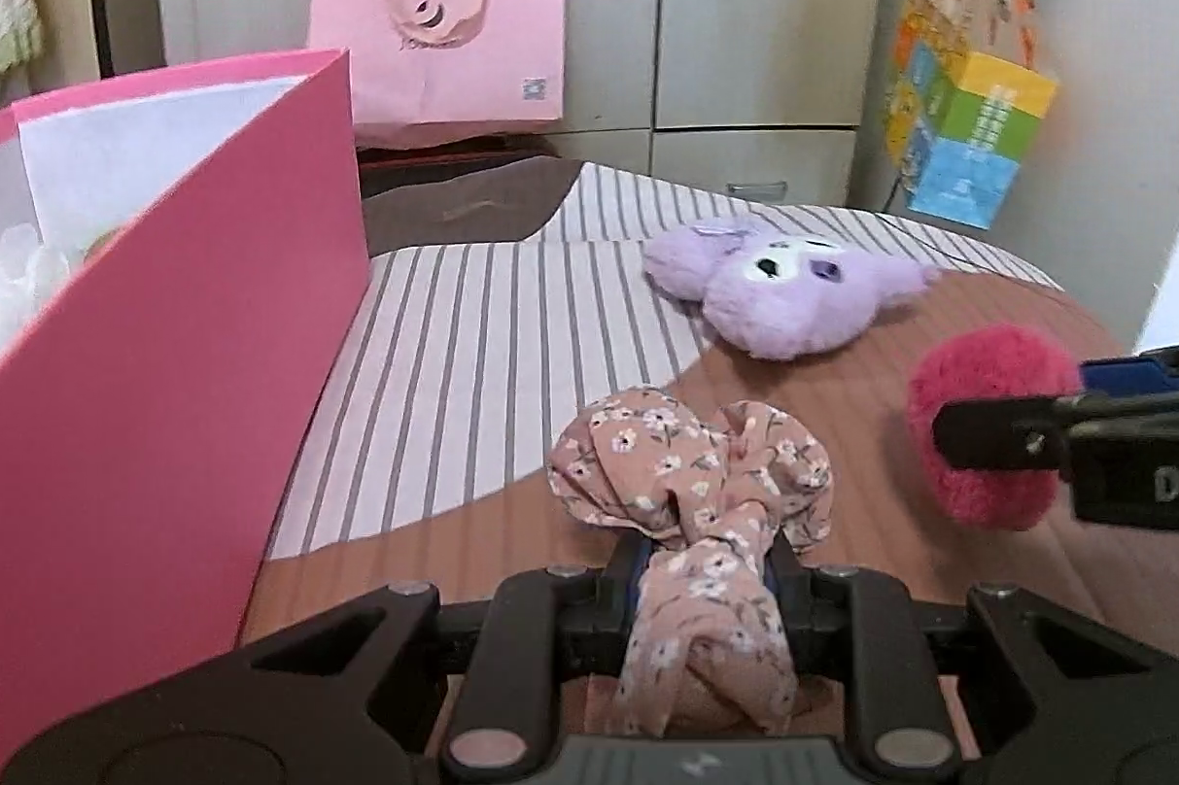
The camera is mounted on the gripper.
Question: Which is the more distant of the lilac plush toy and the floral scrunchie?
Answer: the lilac plush toy

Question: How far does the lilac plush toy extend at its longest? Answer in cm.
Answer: around 10.2 centimeters

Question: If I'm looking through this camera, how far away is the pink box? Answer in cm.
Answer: around 9.9 centimeters

